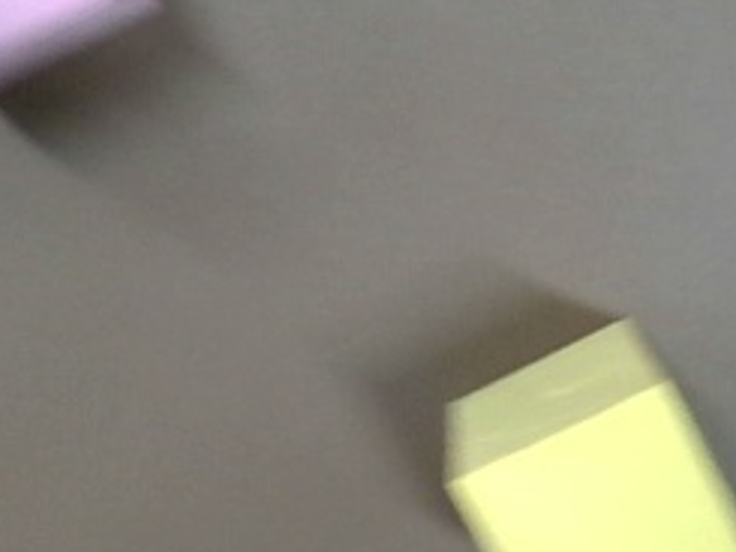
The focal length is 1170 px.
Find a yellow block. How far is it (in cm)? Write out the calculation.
Pixel: (596, 505)
Edge pixels: (481, 549), (702, 439)
Size in pixels = sqrt((702 - 481)^2 + (549 - 439)^2) = 247 px
Physical size ≈ 6.4 cm
Distance from the camera = focal length * physical size / size in pixels = 1170 * 6.4 / 247 = 30.3 cm
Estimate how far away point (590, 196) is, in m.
0.349
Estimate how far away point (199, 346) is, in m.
0.365
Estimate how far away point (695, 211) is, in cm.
34.9
